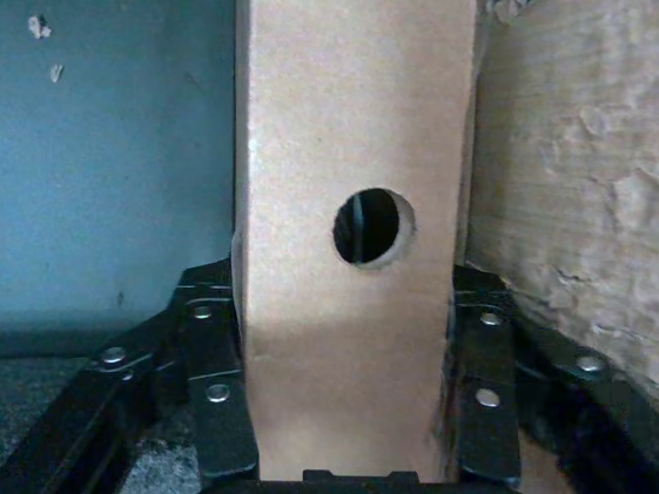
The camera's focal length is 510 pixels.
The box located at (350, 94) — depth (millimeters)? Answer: 110 mm
